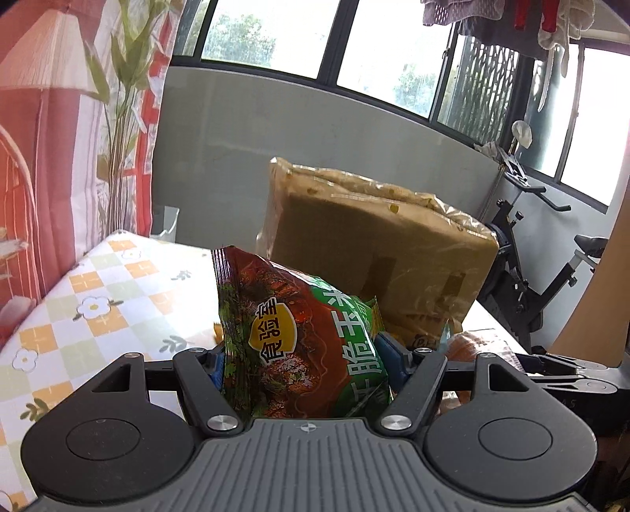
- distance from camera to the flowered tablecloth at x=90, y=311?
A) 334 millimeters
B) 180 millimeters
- A) 334 millimeters
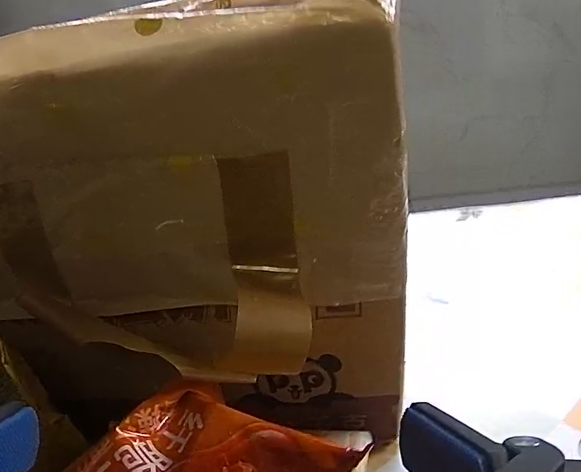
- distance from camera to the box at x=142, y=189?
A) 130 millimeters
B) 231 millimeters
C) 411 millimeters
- B) 231 millimeters
